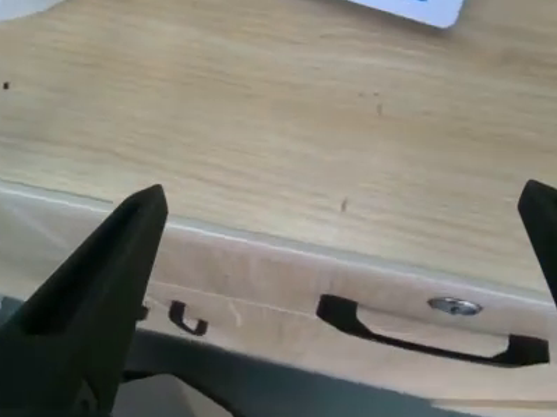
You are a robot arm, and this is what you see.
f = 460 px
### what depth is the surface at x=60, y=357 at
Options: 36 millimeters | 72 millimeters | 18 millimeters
72 millimeters

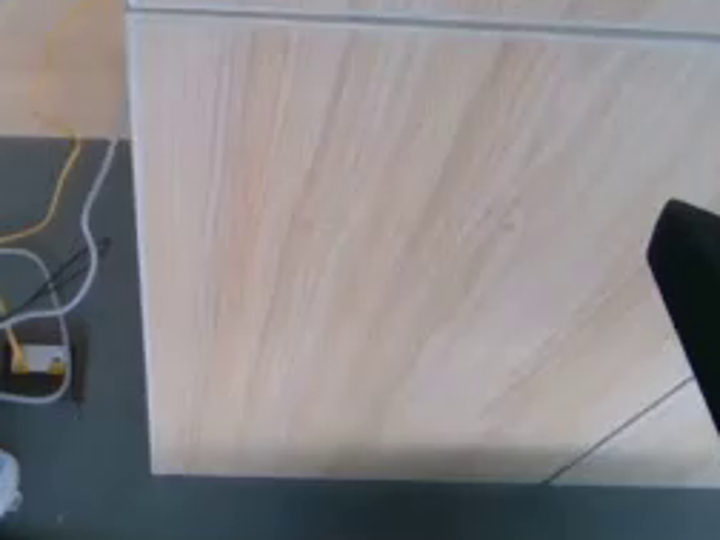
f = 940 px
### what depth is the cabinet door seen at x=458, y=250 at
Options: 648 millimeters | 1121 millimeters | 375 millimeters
648 millimeters

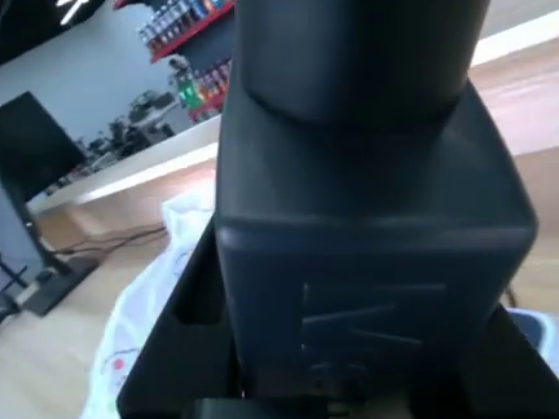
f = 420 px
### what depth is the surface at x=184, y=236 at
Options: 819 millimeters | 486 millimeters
486 millimeters

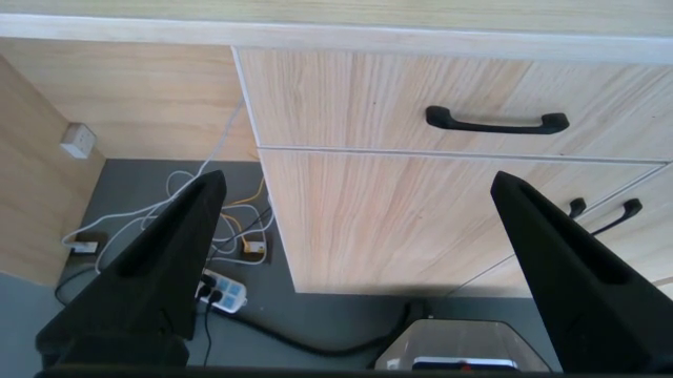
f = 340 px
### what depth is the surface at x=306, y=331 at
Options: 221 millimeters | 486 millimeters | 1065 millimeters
1065 millimeters

